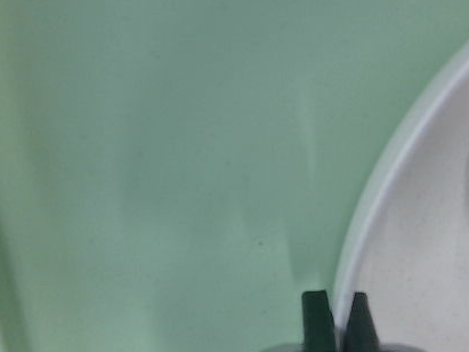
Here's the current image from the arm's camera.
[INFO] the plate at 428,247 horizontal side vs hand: right
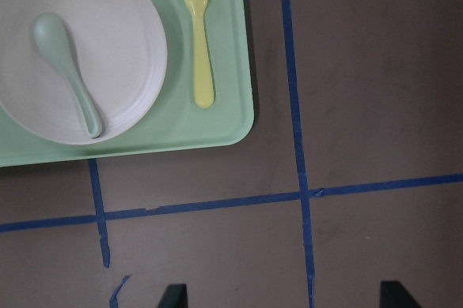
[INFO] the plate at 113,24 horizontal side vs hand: left
